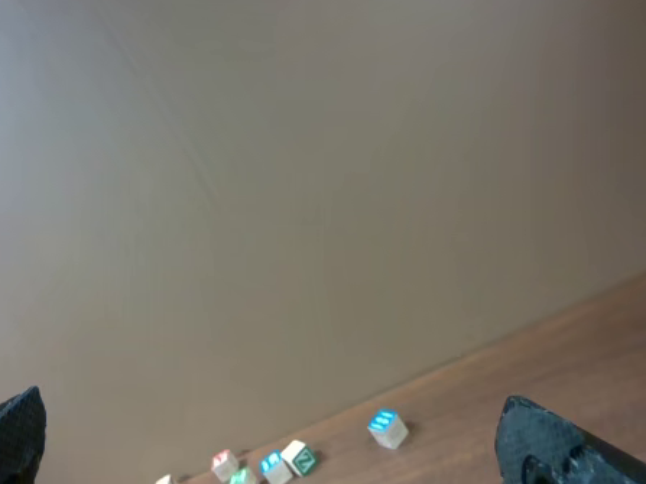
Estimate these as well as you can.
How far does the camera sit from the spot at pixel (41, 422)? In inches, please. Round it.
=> About 4 in.
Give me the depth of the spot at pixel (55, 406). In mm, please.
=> I'd say 751 mm.
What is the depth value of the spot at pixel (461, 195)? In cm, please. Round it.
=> Estimated at 60 cm.
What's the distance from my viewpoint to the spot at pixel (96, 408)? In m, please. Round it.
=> 0.75 m or so.
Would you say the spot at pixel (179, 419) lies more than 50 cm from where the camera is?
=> Yes.
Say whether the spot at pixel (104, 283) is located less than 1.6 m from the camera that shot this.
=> Yes.
